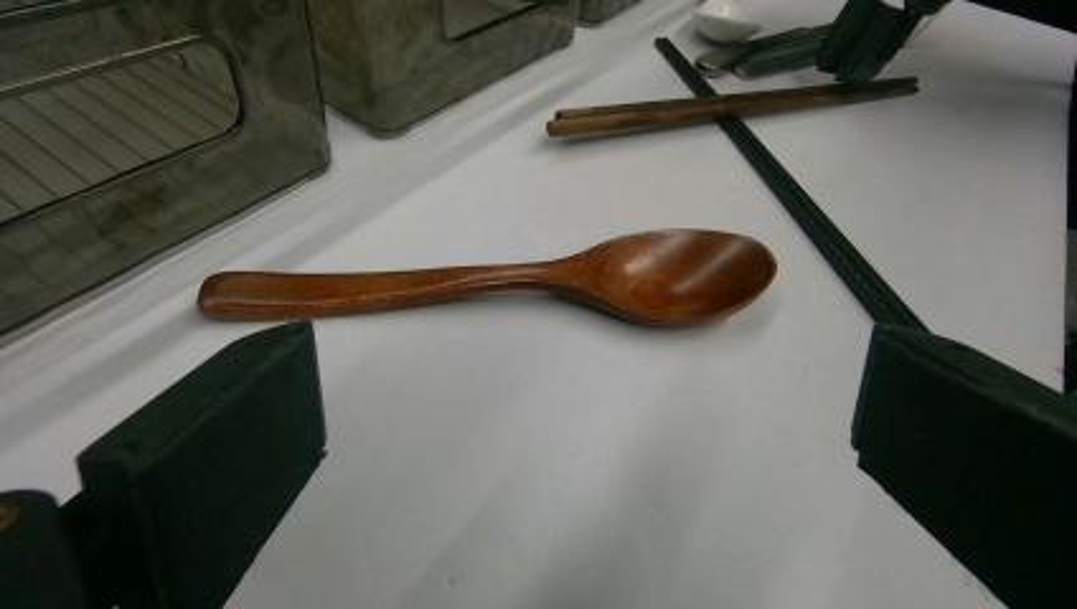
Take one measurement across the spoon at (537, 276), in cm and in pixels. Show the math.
Actual size: about 17.9 cm
Edges: (214, 276), (773, 276)
Apparent size = 773 - 214 = 559 px
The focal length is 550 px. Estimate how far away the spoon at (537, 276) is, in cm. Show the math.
Depth = focal length * actual size / apparent size = 550 * 17.9 / 559 = 17.6 cm
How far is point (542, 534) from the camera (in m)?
0.139
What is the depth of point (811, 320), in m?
0.199
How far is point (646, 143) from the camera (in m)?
0.260
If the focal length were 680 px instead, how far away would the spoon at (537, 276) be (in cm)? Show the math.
Depth = focal length * actual size / apparent size = 680 * 17.9 / 559 = 21.8 cm
